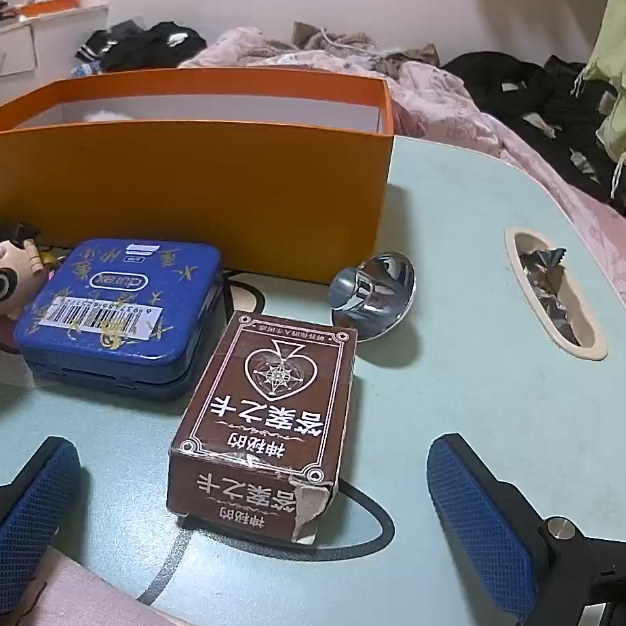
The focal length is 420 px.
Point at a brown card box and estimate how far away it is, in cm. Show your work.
Location: (258, 442)
Endpoints: (184, 413), (344, 439)
Apparent span = sqrt((344 - 184)^2 + (439 - 413)^2) = 162 px
Physical span: about 4.0 cm
Distance = focal length * physical span / apparent span = 420 * 4.0 / 162 = 10.4 cm
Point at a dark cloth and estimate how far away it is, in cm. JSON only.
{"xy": [167, 45], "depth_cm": 110.3}
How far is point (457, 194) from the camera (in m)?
0.24
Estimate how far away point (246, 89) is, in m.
0.24
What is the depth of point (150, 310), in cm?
13.2
